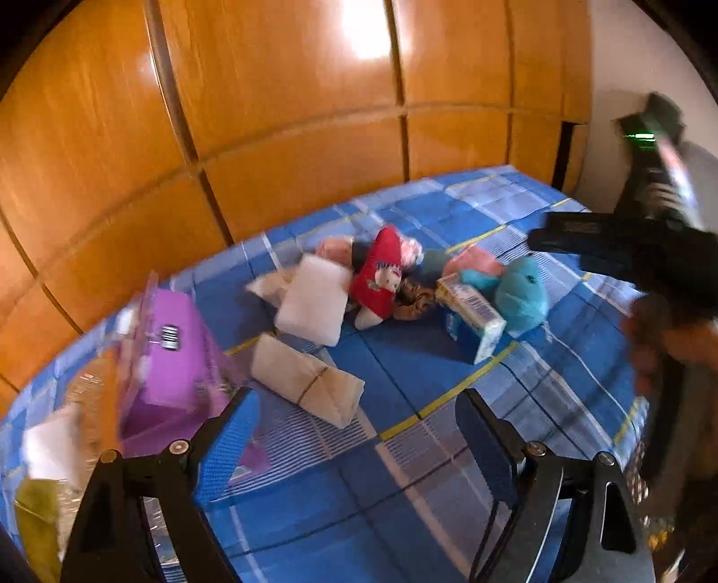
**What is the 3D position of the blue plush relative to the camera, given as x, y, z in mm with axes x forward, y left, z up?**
(211, -147, 19)

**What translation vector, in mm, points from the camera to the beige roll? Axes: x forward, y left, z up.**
(228, 39, -58)

